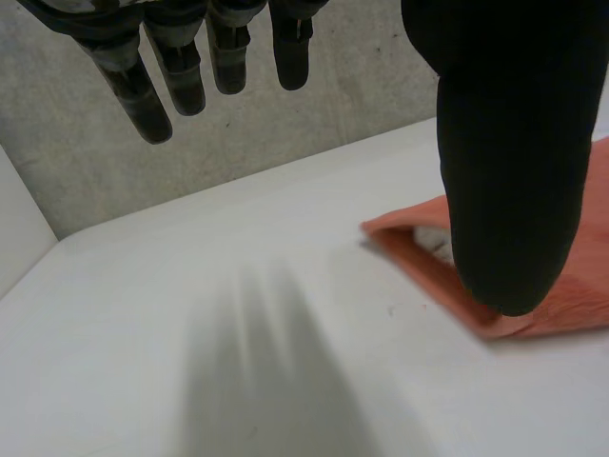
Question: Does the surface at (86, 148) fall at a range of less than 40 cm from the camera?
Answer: no

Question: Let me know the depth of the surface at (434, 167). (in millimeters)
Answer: roughly 511 mm

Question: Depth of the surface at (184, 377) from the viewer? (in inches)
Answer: roughly 10.7 in

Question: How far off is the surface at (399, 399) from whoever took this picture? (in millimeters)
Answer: roughly 214 mm

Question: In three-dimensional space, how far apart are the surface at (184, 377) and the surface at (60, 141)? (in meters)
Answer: roughly 0.548 m

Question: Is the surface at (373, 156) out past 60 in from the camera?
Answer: no

